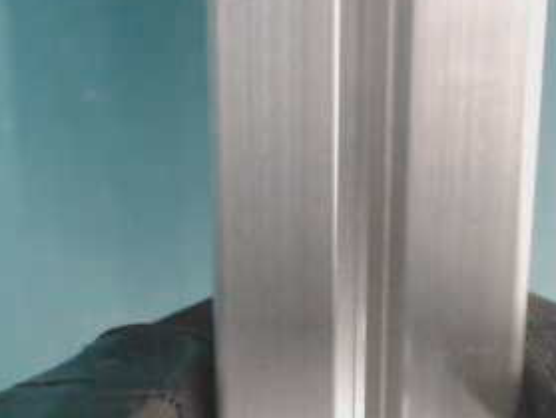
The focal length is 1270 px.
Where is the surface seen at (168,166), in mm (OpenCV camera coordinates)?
(-25, -10, 295)

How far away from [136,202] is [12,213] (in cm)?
2.9

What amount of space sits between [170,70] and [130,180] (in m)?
0.028

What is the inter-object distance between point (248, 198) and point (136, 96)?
17.5cm

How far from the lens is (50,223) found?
0.301 m

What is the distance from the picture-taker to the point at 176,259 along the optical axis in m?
0.301

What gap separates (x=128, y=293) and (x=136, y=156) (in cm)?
3.4

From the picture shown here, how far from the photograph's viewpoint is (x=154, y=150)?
0.966 feet

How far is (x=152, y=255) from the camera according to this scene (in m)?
0.302

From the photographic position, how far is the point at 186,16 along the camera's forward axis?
285 mm

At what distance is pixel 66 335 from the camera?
308 millimetres

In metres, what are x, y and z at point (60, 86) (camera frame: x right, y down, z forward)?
(-0.049, -0.028, 0.292)

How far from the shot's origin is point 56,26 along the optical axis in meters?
0.288

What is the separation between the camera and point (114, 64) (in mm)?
290

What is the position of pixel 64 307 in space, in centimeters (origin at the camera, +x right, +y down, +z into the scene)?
(-5.1, 2.4, 30.7)

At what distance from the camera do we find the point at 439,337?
0.123 metres
